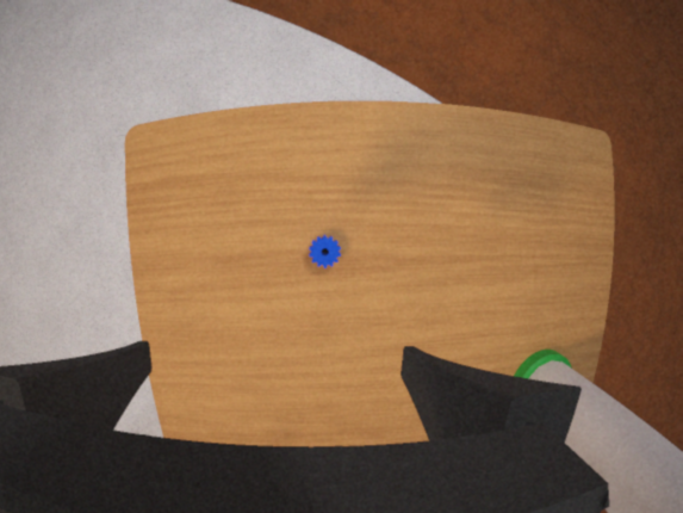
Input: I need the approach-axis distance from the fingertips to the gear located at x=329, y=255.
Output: 18.8cm.
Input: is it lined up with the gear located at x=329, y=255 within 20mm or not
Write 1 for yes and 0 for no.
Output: 0
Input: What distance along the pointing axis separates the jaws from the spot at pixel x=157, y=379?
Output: 22.4cm.
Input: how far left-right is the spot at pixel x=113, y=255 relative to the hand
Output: Left by 19.9cm.
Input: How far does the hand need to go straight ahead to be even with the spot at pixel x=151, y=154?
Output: 21.6cm.
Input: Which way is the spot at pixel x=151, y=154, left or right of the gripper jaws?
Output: Left.
